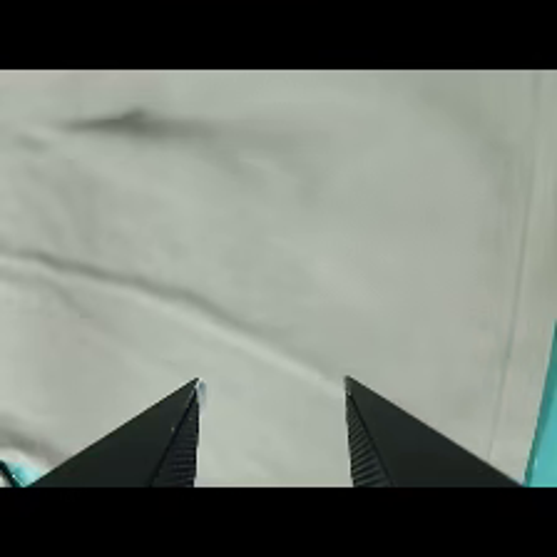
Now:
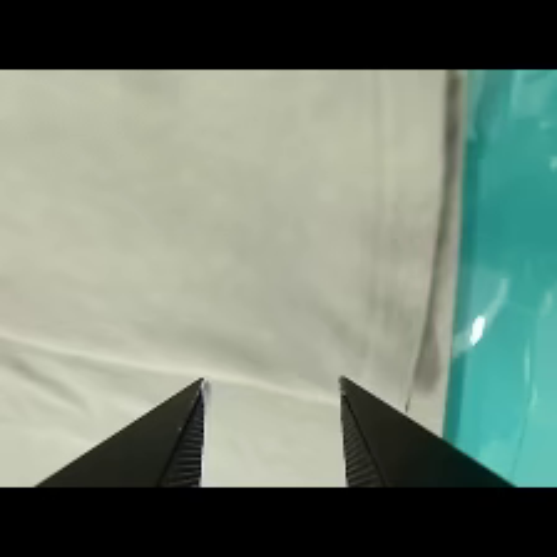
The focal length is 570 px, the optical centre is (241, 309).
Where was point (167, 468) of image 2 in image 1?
on the gripper
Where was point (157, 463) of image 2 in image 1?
on the gripper
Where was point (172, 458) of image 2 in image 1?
on the gripper
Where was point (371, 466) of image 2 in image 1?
on the gripper
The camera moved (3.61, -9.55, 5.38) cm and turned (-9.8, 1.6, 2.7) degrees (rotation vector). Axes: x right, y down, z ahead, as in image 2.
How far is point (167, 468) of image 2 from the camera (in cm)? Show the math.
In image 1: it moves with the camera, so can't triangulate
Estimated depth ≈ 12.1 cm
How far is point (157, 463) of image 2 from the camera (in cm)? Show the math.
In image 1: it moves with the camera, so can't triangulate
Estimated depth ≈ 11.5 cm
